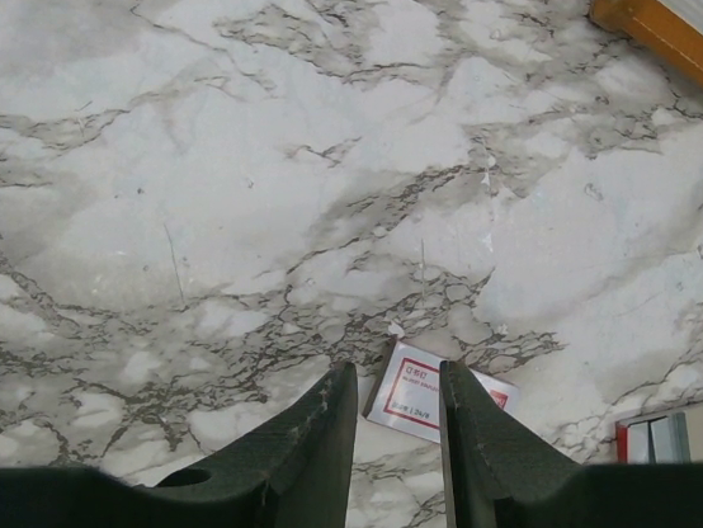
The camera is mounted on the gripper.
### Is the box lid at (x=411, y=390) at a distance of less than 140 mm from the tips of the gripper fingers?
yes

